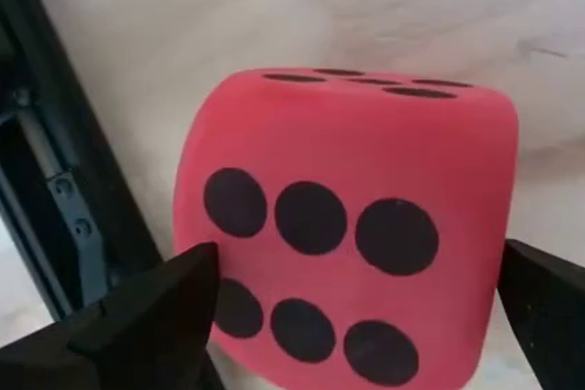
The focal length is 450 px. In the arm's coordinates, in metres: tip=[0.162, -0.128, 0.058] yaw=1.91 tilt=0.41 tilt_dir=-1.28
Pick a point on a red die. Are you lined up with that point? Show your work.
Red die: at (342, 235)
Going straight down, the gripper lands at: (353, 255)
Error right in the picture ≈ 0.000 m
Error up in the picture ≈ 0.010 m
Picture right, in the arm's axes = (cos(yaw), sin(yaw)) = (cos(1.91), sin(1.91)) = (-0.333, 0.943)
Picture up, in the arm's axes = (-sin(yaw), cos(yaw)) = (-0.943, -0.333)
Move = error right · picture right + error up · picture up = 0.000 · (-0.333, 0.943) + 0.010 · (-0.943, -0.333) = (-0.009, -0.003) m
New position = tip + move = (0.162, -0.128) + (-0.009, -0.003) = (0.153, -0.131) m
Distance to move = √((-0.009)² + (-0.003)²) = 0.009 m
Lined up (within 0.02 m)? 0.009 < 0.02, so yes
